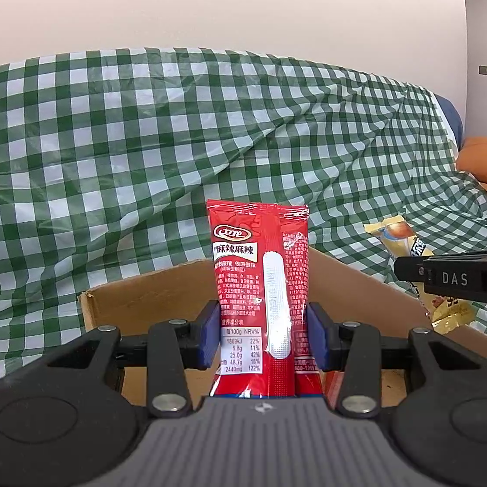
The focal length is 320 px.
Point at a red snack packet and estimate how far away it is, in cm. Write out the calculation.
Position in the image: (260, 270)
Opposite edges: (218, 299), (306, 297)
Size in the image = sqrt((306 - 218)^2 + (299 - 297)^2) = 88 px
True size ≈ 4.2 cm
Distance = focal length * true size / size in the image = 320 * 4.2 / 88 = 15.3 cm
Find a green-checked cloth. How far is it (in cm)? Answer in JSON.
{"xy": [99, 157], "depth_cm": 49.9}
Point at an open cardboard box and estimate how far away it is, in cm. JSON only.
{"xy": [152, 301], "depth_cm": 35.0}
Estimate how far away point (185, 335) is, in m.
0.099
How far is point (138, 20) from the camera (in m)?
0.584
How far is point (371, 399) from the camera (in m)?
0.060
